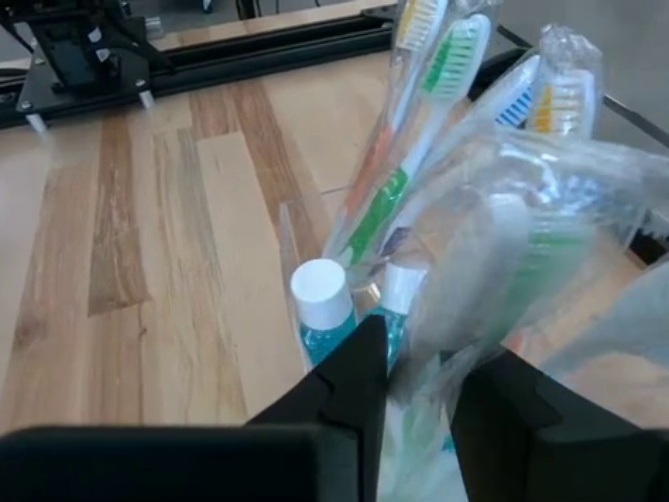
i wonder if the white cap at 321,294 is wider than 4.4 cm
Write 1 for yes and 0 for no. 0
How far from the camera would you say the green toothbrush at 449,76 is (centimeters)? 16.4 cm
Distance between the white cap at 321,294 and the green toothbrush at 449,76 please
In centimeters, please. 9.4 cm
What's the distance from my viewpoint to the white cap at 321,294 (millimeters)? 180 mm
